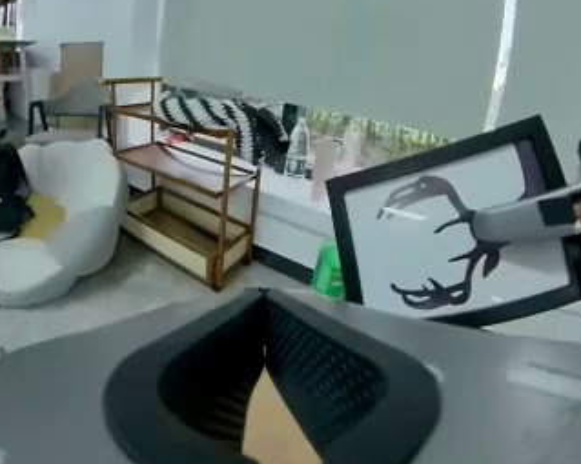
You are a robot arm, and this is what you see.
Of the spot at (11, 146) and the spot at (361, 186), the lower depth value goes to the spot at (361, 186).
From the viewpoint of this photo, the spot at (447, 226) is 8.6 inches away.
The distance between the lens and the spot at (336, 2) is 34.3 inches.
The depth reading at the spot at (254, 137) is 34.3 inches.
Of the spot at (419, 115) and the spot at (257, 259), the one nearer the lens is the spot at (419, 115).
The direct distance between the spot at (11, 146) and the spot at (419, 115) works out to 64.5 inches.
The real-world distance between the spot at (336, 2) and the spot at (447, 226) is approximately 44.7 inches.
